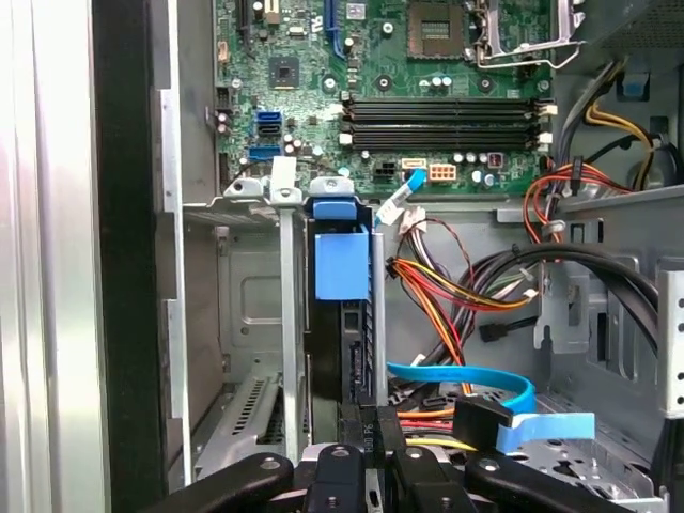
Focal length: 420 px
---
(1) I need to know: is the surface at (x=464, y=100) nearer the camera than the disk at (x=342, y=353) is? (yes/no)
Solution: no
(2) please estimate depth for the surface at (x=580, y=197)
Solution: ~28.6cm
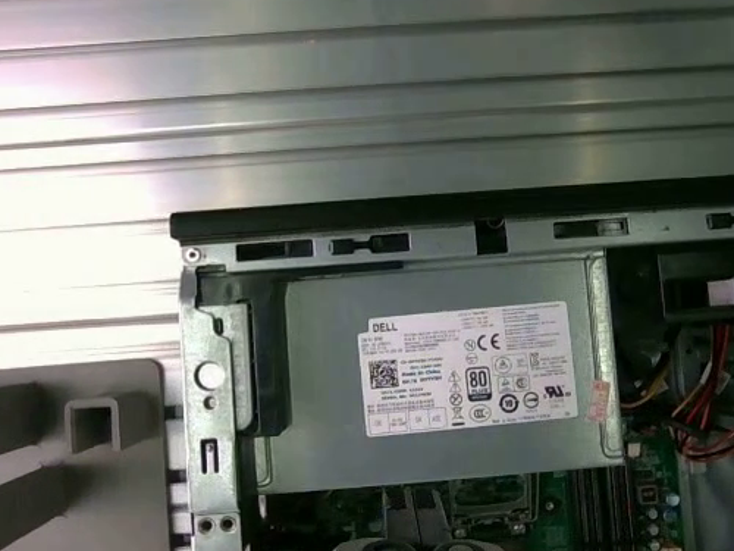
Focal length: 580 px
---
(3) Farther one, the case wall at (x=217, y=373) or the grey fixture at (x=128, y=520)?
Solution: the grey fixture
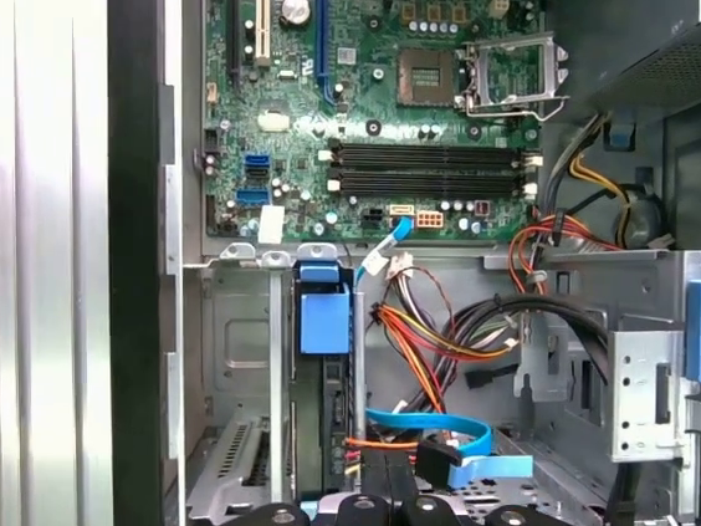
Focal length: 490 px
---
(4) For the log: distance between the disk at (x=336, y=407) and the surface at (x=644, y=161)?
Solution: ~32.7cm
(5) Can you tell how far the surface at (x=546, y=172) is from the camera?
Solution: ~37.9cm
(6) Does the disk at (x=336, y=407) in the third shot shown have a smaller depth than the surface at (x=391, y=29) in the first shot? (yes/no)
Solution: yes
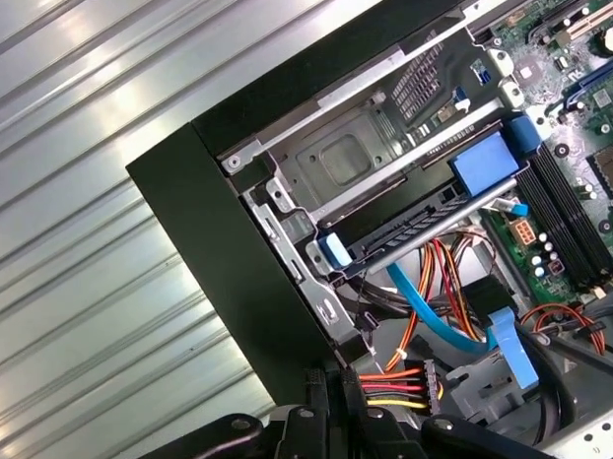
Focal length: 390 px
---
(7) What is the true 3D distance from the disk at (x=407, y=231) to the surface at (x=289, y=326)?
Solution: ~7.5cm
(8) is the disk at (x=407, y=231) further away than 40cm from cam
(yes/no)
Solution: no
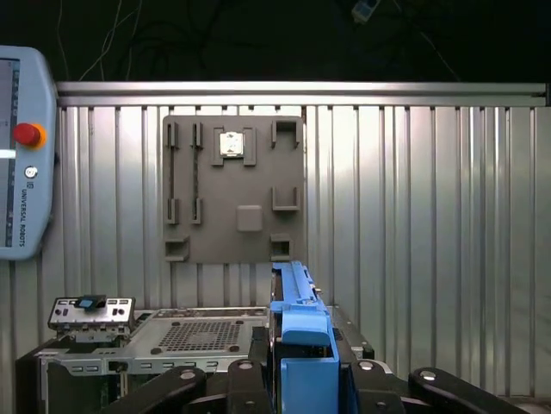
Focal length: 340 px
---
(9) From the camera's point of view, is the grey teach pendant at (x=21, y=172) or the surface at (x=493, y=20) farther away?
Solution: the surface at (x=493, y=20)
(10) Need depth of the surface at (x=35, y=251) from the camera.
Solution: ~47.3cm
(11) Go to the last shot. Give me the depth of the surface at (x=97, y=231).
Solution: ~50.3cm
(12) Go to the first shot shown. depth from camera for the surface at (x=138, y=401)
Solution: ~15.0cm
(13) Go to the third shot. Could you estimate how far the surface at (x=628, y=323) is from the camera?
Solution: ~26.4cm
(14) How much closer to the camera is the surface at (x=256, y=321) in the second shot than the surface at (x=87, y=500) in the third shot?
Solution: 15.8cm
